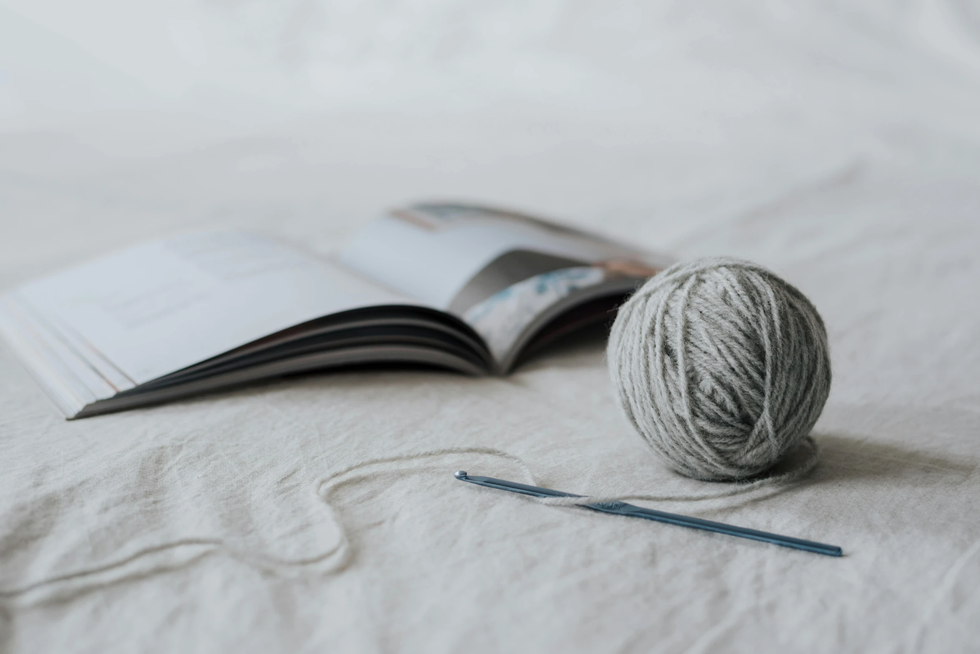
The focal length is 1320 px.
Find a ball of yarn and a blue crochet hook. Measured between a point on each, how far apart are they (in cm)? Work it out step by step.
Ball of yarn: pixel (719, 367), depth ≈ 47.4 cm
Blue crochet hook: pixel (656, 514), depth ≈ 46.1 cm
Offset across the image ≈ 5.7 cm
Depth offset = 47.4 − 46.1 = 1.3 cm
Total distance = √(offset across the image² + depth offset²) = √(5.7² + 1.3²) = 5.8 cm
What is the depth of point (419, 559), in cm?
43.6
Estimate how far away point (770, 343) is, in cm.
47.5
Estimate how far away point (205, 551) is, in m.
0.433
